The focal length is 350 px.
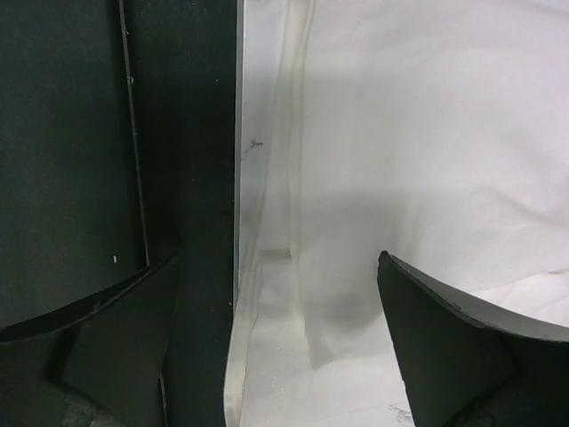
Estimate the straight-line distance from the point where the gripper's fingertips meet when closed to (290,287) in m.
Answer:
0.020

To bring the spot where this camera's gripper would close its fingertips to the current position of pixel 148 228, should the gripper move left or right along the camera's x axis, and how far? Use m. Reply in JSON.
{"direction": "left", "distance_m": 0.050}

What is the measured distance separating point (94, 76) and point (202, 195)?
2.08 inches

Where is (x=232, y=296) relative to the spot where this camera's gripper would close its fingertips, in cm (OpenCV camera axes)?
(-2.1, 1.7, 1.1)

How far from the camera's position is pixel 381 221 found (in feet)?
0.524

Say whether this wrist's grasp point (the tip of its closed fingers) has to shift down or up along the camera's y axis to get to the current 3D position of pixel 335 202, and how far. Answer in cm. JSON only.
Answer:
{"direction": "up", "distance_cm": 2.6}

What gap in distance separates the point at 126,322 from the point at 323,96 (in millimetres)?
99

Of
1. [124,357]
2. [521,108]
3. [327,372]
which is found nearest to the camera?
[124,357]

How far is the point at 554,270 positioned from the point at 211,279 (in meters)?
0.194

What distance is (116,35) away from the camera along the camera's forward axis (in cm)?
10.5

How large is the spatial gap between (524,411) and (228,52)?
12.3 centimetres

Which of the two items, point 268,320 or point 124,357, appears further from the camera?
point 268,320

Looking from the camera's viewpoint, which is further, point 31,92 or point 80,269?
point 80,269

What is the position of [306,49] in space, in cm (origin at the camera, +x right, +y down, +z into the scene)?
(0.8, -5.7, 11.9)

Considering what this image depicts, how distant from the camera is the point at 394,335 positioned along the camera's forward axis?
128 mm

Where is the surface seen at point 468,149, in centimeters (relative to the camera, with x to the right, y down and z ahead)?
(8.3, -2.9, 15.5)

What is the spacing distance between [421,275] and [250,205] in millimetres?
68

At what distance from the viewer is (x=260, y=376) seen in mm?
182

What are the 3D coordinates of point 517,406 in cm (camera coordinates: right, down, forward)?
(4.3, 3.5, 6.4)

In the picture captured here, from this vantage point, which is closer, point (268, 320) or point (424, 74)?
point (424, 74)

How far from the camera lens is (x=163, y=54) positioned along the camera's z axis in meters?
0.113

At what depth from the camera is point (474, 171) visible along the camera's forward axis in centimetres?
16.1

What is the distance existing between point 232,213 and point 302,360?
0.309 feet

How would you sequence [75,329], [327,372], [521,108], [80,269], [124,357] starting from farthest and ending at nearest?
[327,372]
[521,108]
[80,269]
[124,357]
[75,329]

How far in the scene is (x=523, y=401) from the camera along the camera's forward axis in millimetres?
62

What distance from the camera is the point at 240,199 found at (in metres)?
0.138

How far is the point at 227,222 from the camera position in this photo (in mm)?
143
